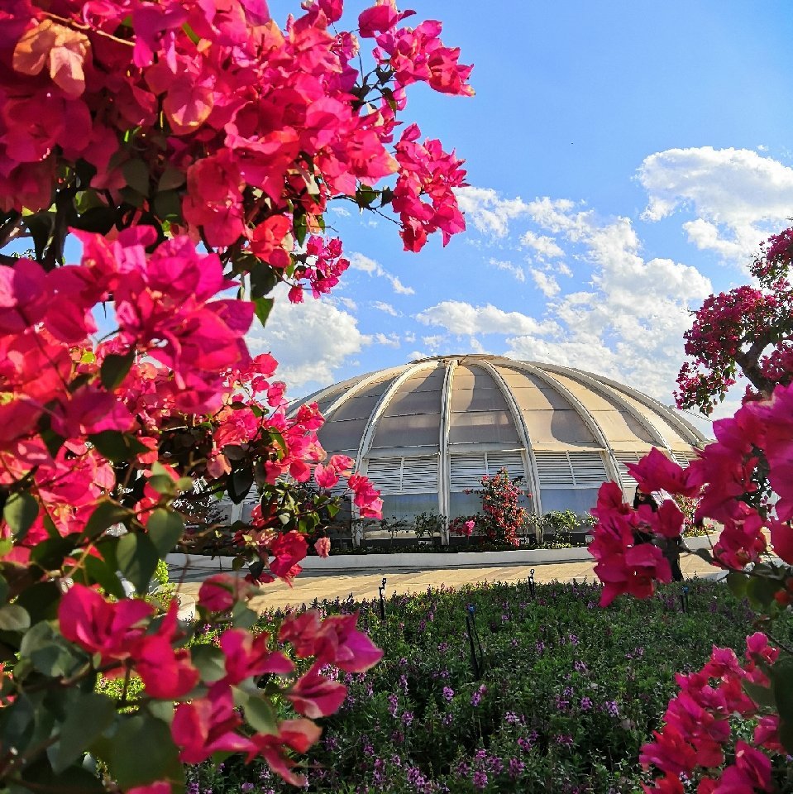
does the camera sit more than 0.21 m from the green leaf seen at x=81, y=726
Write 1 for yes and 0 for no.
1

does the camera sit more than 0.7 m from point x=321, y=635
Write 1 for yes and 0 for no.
0

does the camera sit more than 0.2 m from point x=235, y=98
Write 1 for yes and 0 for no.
1

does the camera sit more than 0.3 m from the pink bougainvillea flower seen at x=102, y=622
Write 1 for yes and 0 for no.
1

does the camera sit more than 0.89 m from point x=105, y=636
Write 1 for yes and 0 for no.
0

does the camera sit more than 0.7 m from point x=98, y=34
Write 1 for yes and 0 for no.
0

